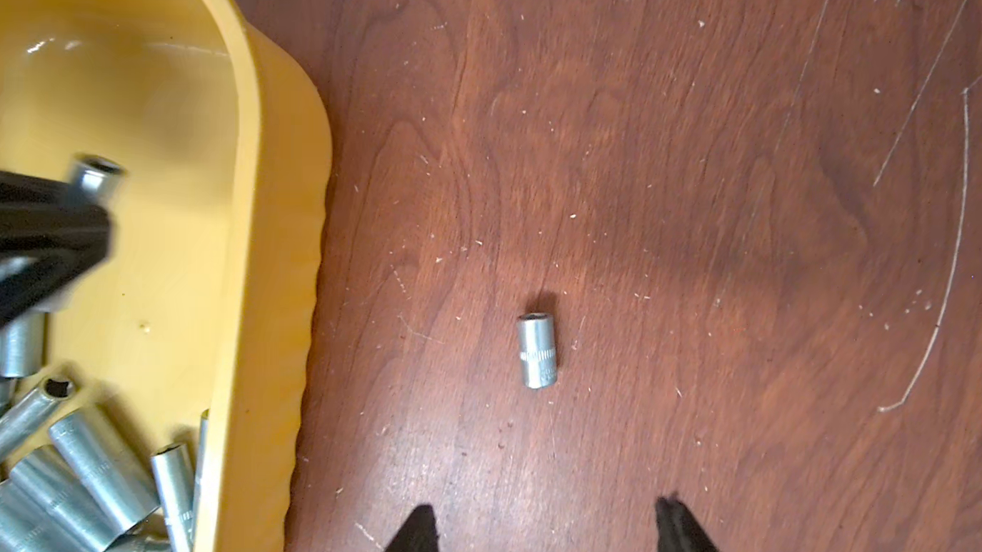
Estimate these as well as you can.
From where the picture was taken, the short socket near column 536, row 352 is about 17.6 cm away.
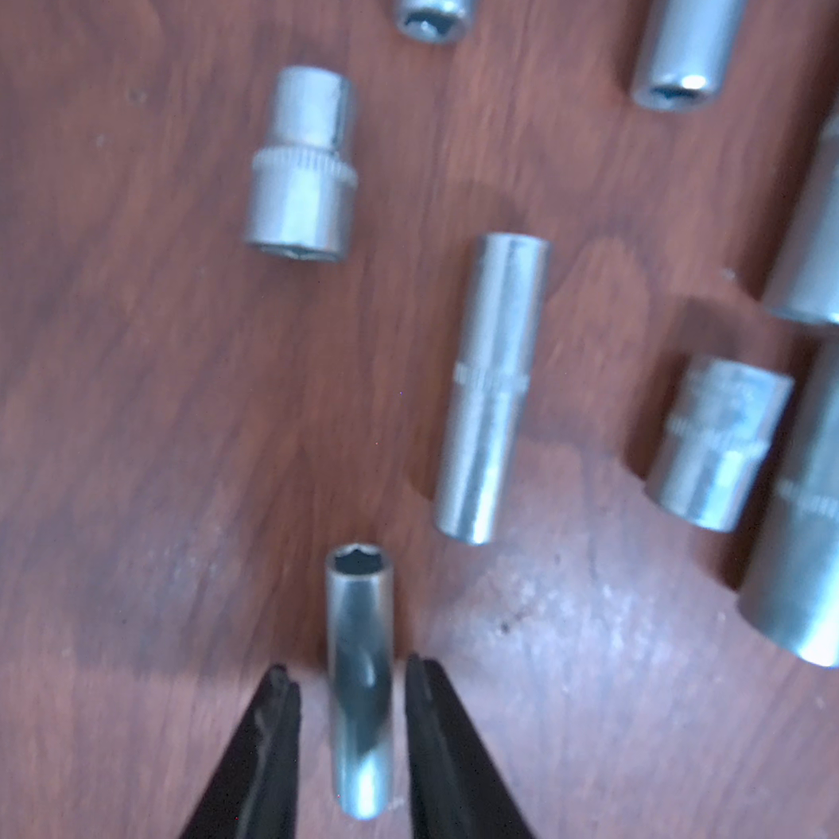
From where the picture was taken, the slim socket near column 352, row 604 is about 9.1 cm away.
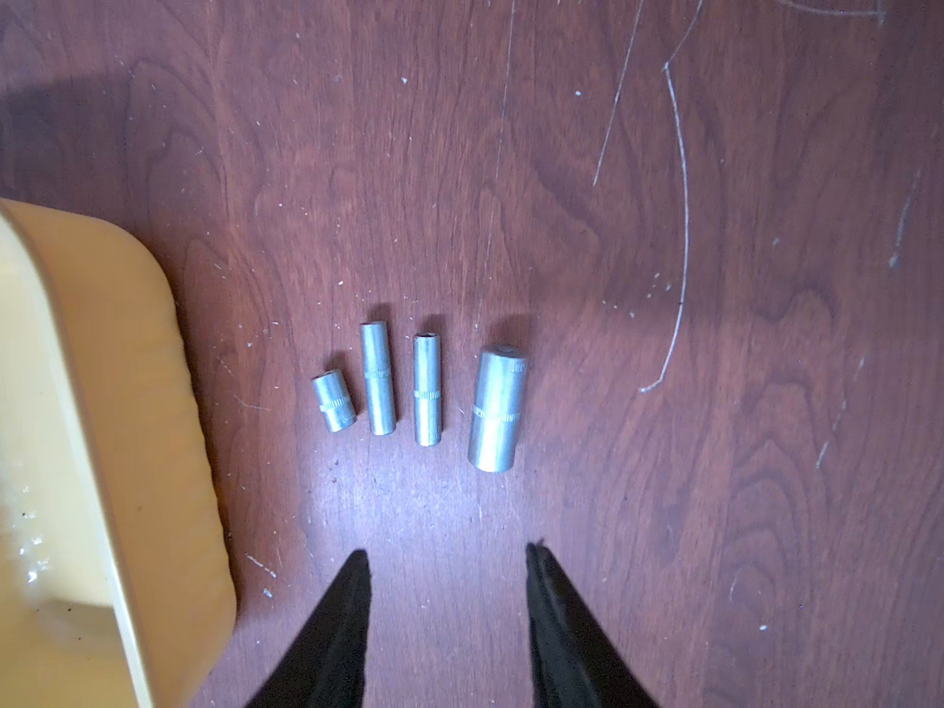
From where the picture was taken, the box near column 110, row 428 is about 14.7 cm away.
